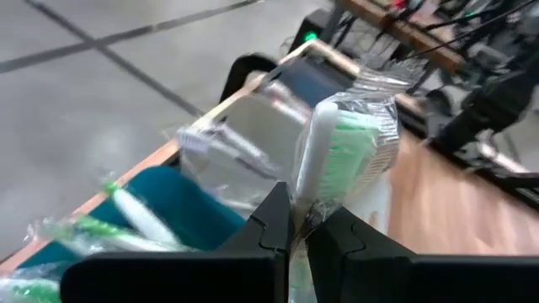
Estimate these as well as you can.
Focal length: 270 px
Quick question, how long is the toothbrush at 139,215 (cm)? 6.5 centimetres
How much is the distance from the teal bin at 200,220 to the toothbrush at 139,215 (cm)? 5.2 centimetres
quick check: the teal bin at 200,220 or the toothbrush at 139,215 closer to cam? the toothbrush
